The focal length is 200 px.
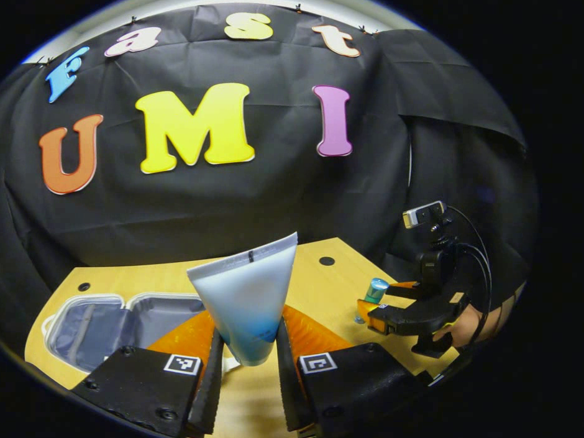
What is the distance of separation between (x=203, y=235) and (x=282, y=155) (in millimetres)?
374

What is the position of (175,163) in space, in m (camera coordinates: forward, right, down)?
(0.459, -0.317, -0.182)

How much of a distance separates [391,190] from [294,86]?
587 millimetres

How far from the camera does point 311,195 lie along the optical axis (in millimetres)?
662

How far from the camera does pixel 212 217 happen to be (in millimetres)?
553

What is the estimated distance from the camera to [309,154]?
606mm

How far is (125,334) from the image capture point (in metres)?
0.20

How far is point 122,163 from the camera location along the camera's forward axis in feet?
1.27

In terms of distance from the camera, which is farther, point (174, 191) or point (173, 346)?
point (174, 191)

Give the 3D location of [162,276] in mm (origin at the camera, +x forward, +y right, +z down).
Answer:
(474, -380, 202)

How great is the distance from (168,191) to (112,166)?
0.21 metres

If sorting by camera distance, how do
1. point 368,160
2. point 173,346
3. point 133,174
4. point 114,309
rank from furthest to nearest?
point 368,160
point 133,174
point 114,309
point 173,346

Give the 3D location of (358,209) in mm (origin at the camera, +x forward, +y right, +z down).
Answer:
(761, 268, -42)

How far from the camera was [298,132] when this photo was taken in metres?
0.57

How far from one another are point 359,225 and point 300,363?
0.78 meters

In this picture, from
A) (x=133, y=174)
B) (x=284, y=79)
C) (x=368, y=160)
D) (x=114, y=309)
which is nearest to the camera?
(x=114, y=309)

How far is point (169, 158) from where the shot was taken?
0.45 m

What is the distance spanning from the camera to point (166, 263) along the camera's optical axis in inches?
21.24

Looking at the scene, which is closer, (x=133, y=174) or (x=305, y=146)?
(x=133, y=174)

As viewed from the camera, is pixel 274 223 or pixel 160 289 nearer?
pixel 160 289

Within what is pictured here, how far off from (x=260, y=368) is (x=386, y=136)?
36.75 inches

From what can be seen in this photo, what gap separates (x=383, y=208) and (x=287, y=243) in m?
0.81

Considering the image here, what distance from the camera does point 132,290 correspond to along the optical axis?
0.39 meters
